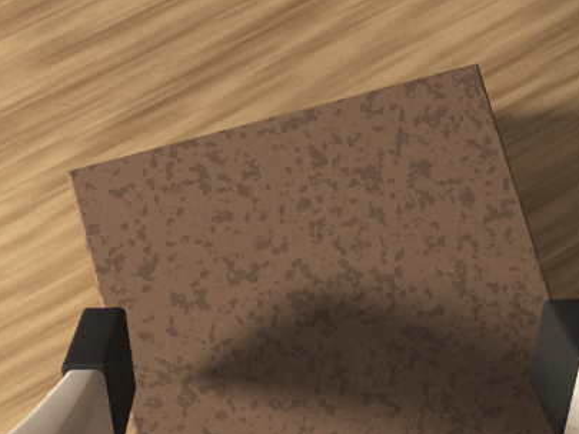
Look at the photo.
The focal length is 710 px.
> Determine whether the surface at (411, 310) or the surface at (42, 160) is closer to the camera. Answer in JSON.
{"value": "surface at (411, 310)"}
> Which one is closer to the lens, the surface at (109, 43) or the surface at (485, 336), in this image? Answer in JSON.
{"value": "surface at (485, 336)"}
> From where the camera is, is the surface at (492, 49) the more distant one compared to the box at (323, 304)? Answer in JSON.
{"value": true}
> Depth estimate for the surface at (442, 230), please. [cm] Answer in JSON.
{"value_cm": 15.1}
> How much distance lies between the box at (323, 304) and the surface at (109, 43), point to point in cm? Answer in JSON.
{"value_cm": 11.8}
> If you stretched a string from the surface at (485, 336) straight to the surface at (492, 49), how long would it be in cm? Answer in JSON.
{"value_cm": 11.4}
